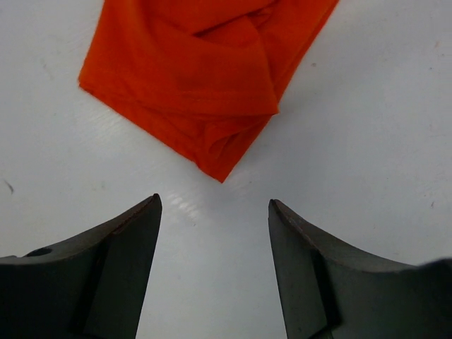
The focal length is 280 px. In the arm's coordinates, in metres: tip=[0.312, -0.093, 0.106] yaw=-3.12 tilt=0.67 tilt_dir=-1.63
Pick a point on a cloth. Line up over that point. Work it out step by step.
Cloth: pixel (196, 70)
Spot straight below the gripper: (212, 171)
Error right in the image ~ -0.011 m
Error up in the image ~ 0.077 m
Image right, in the arm's axes = (cos(yaw), sin(yaw)) = (cos(-3.12), sin(-3.12)) = (-1.000, -0.022)
Image up, in the arm's axes = (-sin(yaw), cos(yaw)) = (0.022, -1.000)
Move = error right * image right + error up * image up = -0.011 * (-1.000, -0.022) + 0.077 * (0.022, -1.000) = (0.013, -0.077) m
Goal = tip + move = (0.312, -0.093) + (0.013, -0.077) = (0.325, -0.170) m
Length of the move = sqrt(0.013**2 + (-0.077)**2) = 0.078 m
Lined up to begin with (within 0.02 m)? 0.078 >= 0.02, so no
